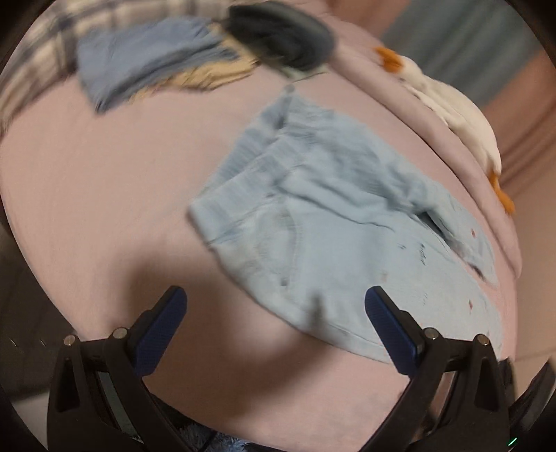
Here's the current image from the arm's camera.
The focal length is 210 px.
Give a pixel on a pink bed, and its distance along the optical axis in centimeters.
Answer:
(104, 209), 12.3 cm
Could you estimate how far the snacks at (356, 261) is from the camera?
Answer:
No snacks in view, so I can't say.
